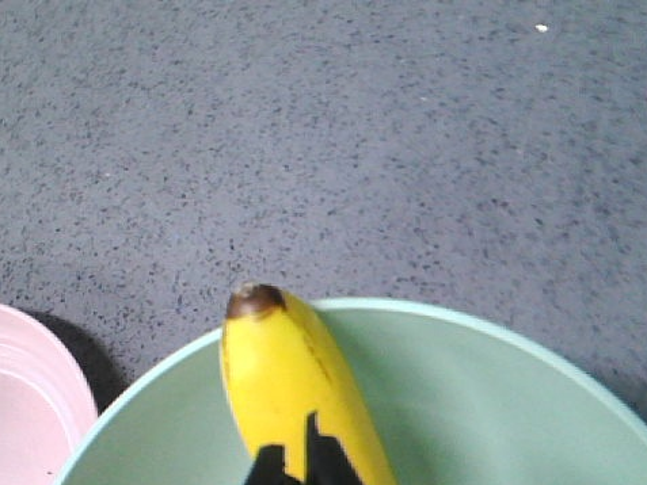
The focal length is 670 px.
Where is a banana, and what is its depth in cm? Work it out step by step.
Location: (285, 371)
Opposite edges: (247, 447), (364, 400)
Span in pixels = sqrt((364 - 247)^2 + (447 - 400)^2) = 126 px
Physical span ≈ 3.7 cm
Distance from the camera = focal length * physical span / span in pixels = 670 * 3.7 / 126 = 19.7 cm
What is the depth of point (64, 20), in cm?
42.9
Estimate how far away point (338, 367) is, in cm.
18.9
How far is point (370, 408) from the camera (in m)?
0.244
